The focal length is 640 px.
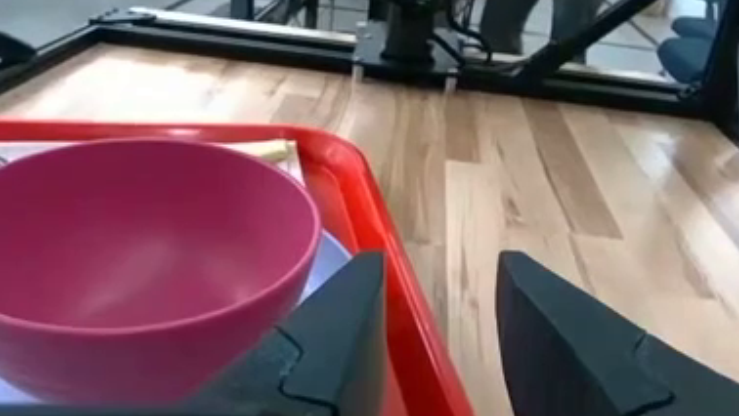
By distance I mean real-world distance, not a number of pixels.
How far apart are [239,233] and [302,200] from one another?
0.05 metres

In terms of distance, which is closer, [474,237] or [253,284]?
[253,284]

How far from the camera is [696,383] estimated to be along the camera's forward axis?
2.44 inches

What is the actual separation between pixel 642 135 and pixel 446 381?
1.569 ft

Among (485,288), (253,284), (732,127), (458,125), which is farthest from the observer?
(732,127)

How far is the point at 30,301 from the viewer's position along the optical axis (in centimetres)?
28.4

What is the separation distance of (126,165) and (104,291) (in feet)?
0.21

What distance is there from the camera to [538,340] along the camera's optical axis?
82mm

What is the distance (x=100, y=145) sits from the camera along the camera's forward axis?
317 millimetres

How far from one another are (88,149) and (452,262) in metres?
0.23

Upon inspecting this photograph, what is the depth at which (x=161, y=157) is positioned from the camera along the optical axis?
326 mm

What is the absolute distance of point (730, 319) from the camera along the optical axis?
39.0 cm

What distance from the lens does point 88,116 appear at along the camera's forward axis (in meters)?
0.57

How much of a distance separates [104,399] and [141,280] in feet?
0.33

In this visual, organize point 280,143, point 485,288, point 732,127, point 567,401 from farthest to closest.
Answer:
point 732,127 → point 280,143 → point 485,288 → point 567,401

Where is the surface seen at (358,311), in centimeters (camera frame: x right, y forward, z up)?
(-0.1, 8.2, -1.3)

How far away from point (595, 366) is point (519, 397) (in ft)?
0.09

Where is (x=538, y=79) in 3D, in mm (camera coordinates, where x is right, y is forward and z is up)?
(199, 731, 152)

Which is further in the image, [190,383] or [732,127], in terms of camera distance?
[732,127]

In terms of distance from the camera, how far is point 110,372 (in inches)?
8.49

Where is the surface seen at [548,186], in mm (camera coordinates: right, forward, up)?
(152, 534, 19)

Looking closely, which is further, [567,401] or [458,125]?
[458,125]

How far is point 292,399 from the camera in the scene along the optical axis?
2.42 inches
